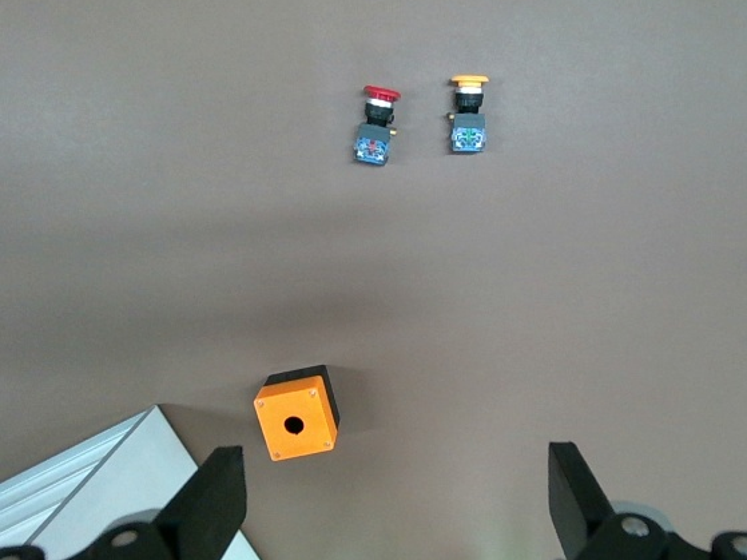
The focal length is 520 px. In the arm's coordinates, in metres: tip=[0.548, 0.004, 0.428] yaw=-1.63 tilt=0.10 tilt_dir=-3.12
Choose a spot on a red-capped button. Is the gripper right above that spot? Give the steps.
Red-capped button: pixel (378, 92)
Spot straight below the gripper: (413, 236)
Gap right in the picture ≈ -0.031 m
Gap up in the picture ≈ 0.153 m
Picture right, in the arm's axes = (cos(yaw), sin(yaw)) = (cos(-1.63), sin(-1.63)) = (-0.059, -0.998)
Picture up, in the arm's axes = (-sin(yaw), cos(yaw)) = (0.998, -0.059)
Move = gap right · picture right + gap up · picture up = -0.031 · (-0.059, -0.998) + 0.153 · (0.998, -0.059) = (0.155, 0.022) m
New position = tip + move = (0.548, 0.004) + (0.155, 0.022) = (0.703, 0.026) m
Length of the move = √(0.155² + 0.022²) = 0.157 m
Lined up (within 0.02 m)? 0.157 ≥ 0.02, so no
